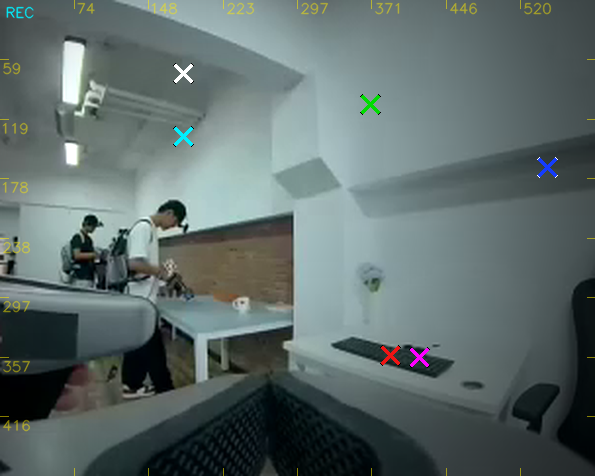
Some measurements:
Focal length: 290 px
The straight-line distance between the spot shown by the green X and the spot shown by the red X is 1029 mm.
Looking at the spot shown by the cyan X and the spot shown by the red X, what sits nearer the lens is the spot shown by the red X.
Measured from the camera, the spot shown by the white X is 2574 mm away.
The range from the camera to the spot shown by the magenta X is 843 mm.
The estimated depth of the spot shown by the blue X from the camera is 819 mm.
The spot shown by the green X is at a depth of 1245 mm.
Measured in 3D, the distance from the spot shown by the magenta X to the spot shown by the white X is 3044 mm.
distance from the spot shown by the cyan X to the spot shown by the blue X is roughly 3573 mm
